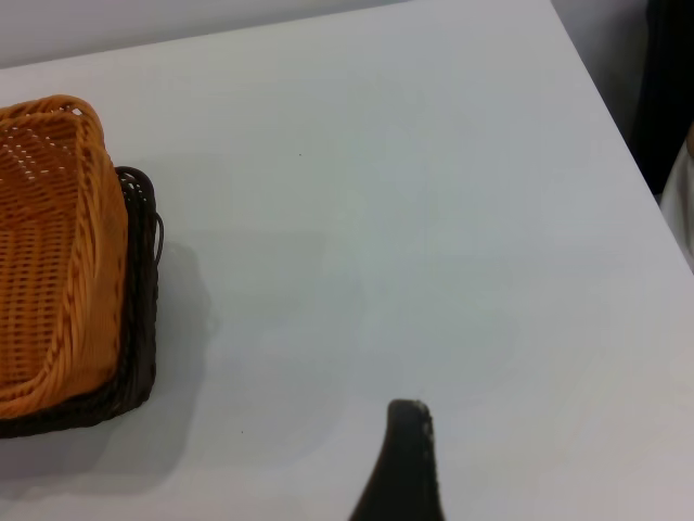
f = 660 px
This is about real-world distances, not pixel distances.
The spot at (313, 334) to the spot at (86, 326), how far? Answer in a sentence.
=> They're about 20.8 centimetres apart.
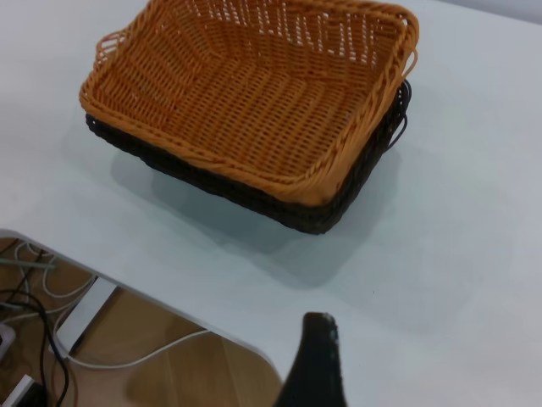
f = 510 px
The spot at (157, 25) to the spot at (152, 344), how far? Answer in a sentence.
=> They're about 97.7 centimetres apart.
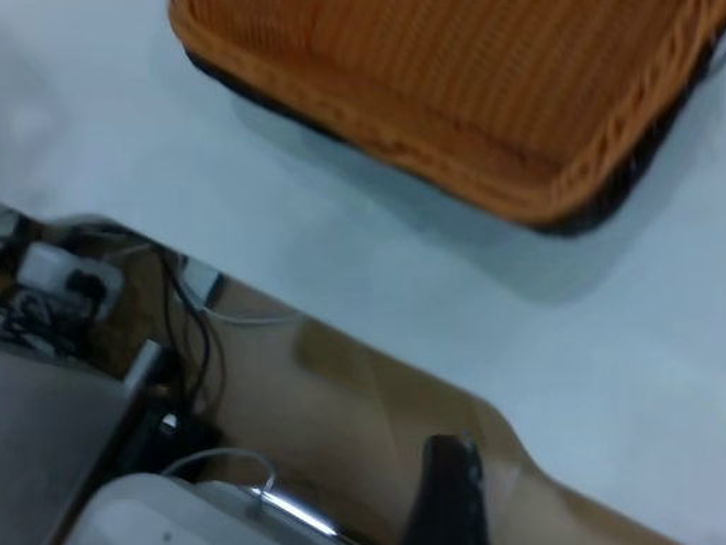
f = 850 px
The spot at (684, 141) to the spot at (560, 49), how far? Answer in a sentence.
=> They're about 11.4 centimetres apart.
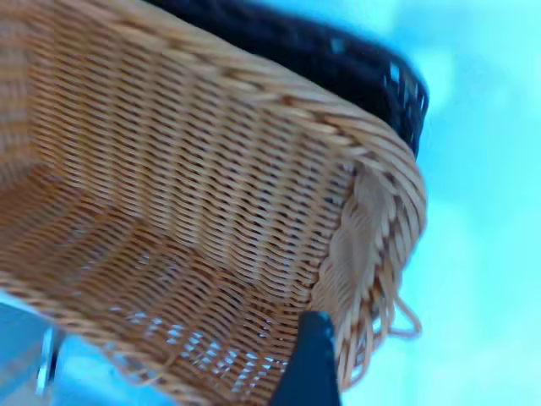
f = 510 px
The spot at (499, 35) to the spot at (528, 391), how far? Answer in a sentence.
=> They're about 26.6 centimetres apart.
